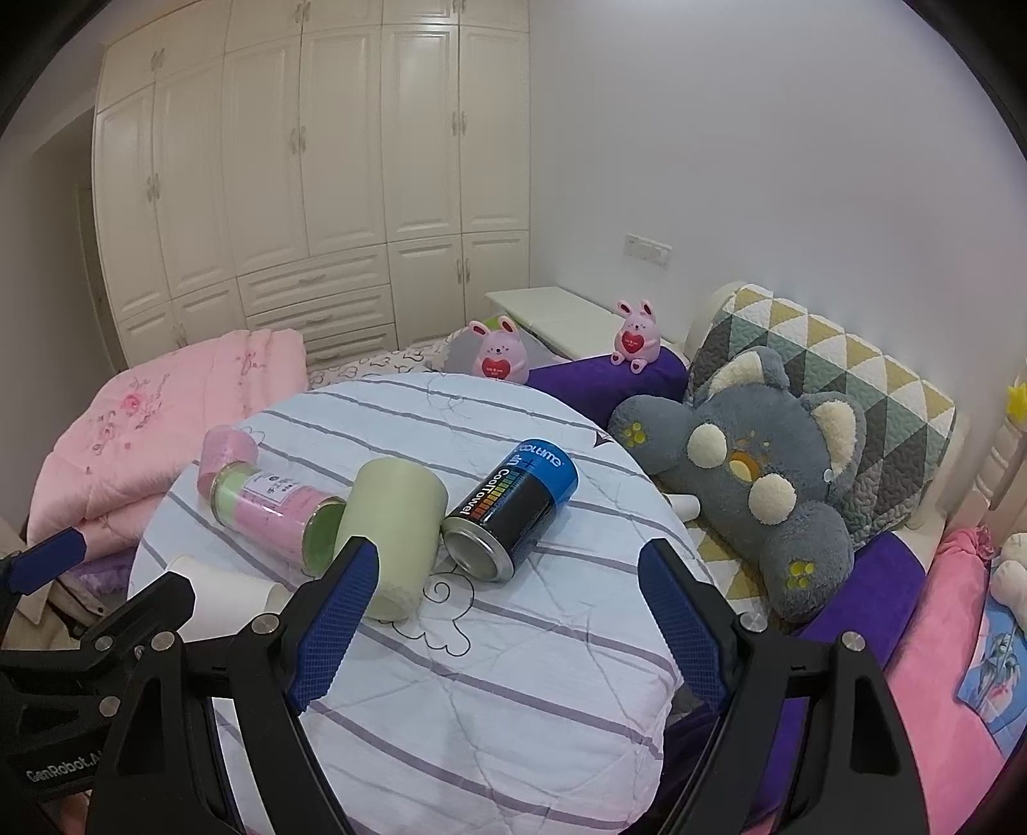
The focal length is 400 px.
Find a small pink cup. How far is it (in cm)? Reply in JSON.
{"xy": [226, 444], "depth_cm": 33.9}
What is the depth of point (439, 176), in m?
1.643
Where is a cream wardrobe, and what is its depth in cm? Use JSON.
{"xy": [319, 169], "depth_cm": 138.5}
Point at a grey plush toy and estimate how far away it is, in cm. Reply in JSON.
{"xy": [764, 456], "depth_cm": 62.1}
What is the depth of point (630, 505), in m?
0.349
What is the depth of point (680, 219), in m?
1.069
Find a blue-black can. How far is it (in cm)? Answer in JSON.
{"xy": [493, 528], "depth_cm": 25.9}
